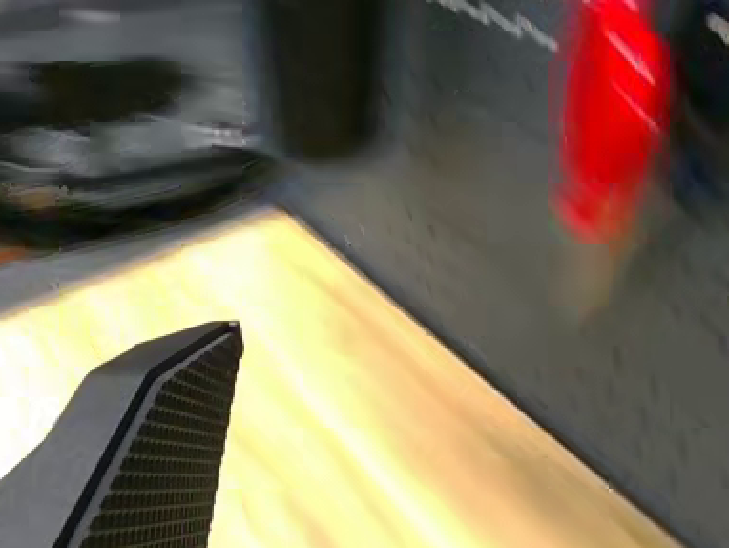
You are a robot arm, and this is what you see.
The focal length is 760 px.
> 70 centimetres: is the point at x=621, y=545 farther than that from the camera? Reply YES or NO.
NO
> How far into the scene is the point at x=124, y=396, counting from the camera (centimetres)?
7.7
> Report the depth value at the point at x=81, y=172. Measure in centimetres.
24.3
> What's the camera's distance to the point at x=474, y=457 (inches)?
16.3
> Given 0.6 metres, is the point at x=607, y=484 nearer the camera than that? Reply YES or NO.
YES
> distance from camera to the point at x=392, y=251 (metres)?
0.489
